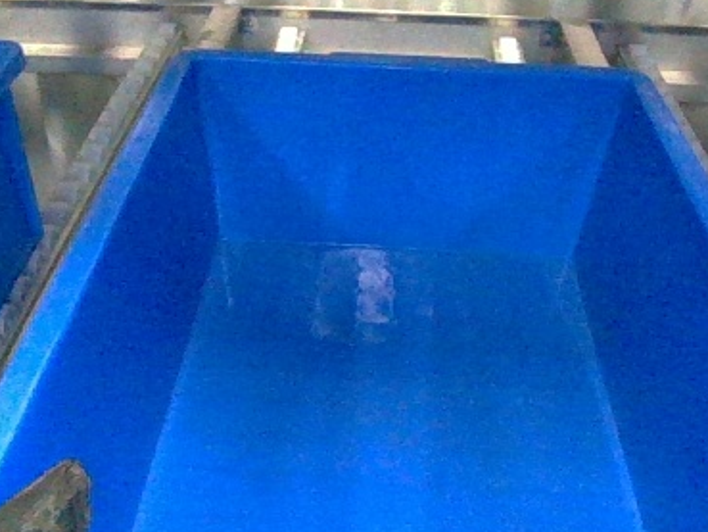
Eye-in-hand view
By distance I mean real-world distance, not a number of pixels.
How far would I have to move to get from the point at <674, 260> to the point at <171, 162> in a straight line? Reply in plain English. -> The distance is about 35 cm.
How far would I have to move to get from the point at <611, 166> to the point at <380, 246> in a straight line? Reply in plain English. -> The distance is about 21 cm.
How far would I have to move to get from the point at <154, 131> to the point at <693, 269> in a straight line? Reply in plain English. -> The distance is about 36 cm.
Let me know the depth of the point at <380, 246>. Reply in plain English. -> Roughly 70 cm from the viewpoint.
Estimate depth: the point at <611, 166>. Reply in plain English. -> About 63 cm.
the depth at the point at <171, 162>? Reply in plain English. -> It's roughly 56 cm from the lens.
Estimate depth: the point at <336, 285>. Reply in plain English. -> I'd say 66 cm.
How far off is the point at <154, 131> from whoever took this picture? Reply in plain English. -> Its depth is about 54 cm.
